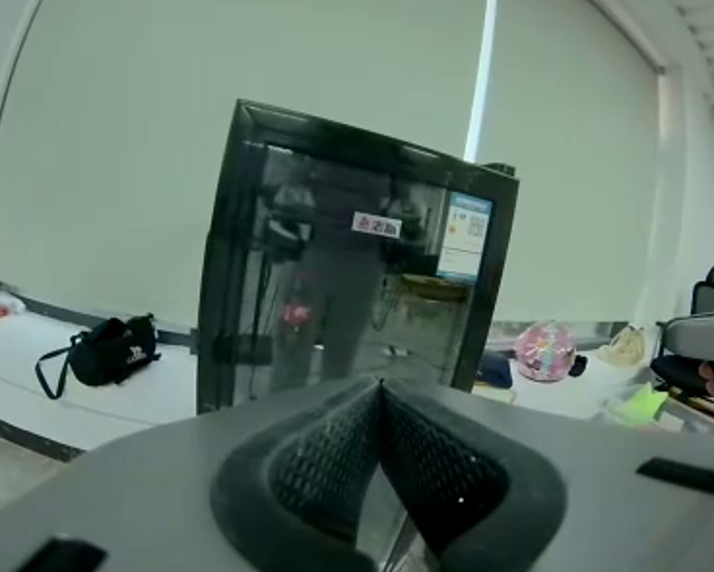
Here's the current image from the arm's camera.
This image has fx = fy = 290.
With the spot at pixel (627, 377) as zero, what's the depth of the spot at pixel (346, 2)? -63.6 centimetres
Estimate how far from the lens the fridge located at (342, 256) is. 33.2 centimetres
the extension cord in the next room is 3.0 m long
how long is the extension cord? the extension cord is 3.0 m long.
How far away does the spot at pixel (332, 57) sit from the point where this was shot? 76.7 centimetres
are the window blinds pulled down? yes, they are
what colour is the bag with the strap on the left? the bag is black.
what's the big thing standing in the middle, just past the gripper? it's a small fridge with a dark glass door.
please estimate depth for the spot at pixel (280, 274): 32.0 centimetres
